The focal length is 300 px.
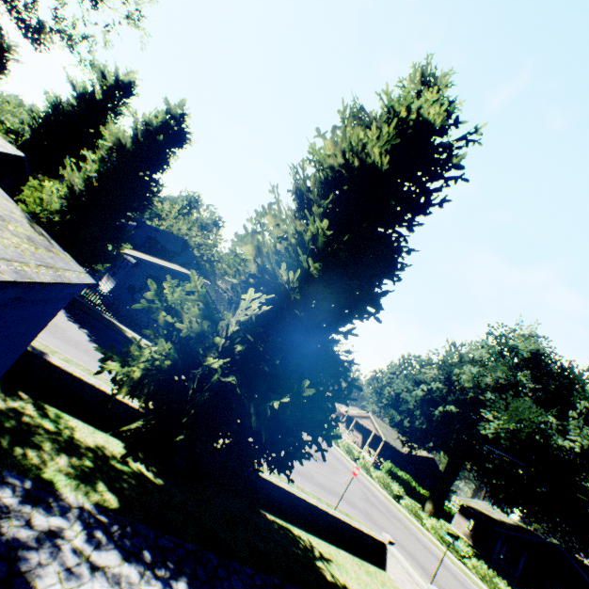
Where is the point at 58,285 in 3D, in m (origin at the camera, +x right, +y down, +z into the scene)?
(-3.27, -0.13, 4.16)

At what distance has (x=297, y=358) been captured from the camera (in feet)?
27.7

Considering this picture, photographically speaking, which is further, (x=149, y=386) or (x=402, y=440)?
(x=402, y=440)

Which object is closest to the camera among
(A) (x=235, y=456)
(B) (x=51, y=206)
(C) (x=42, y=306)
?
(C) (x=42, y=306)

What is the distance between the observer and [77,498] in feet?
18.9

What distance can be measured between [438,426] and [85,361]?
30417 mm

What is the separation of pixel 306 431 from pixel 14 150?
138 ft

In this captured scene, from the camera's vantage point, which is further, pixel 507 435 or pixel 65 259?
pixel 507 435

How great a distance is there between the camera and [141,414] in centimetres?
913

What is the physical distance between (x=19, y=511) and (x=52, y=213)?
823 inches

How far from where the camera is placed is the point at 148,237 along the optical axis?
1371 inches

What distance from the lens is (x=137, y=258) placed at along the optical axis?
2511cm

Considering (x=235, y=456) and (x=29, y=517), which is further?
(x=235, y=456)

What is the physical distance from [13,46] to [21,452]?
183 ft

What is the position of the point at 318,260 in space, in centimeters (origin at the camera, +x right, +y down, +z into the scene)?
(66, -95, 826)

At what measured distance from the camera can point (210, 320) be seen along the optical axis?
774 centimetres

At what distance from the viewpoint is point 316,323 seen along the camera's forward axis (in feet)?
30.8

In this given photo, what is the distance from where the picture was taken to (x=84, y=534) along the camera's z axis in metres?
5.14

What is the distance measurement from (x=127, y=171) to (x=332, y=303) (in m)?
19.8

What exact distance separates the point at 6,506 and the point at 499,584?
30.5 meters

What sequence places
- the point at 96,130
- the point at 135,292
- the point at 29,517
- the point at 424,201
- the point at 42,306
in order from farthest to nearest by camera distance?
the point at 96,130 > the point at 135,292 > the point at 424,201 > the point at 29,517 > the point at 42,306

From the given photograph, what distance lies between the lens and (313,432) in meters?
9.13

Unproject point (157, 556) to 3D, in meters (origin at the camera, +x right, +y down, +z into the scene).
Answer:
(-2.60, 4.98, 5.72)
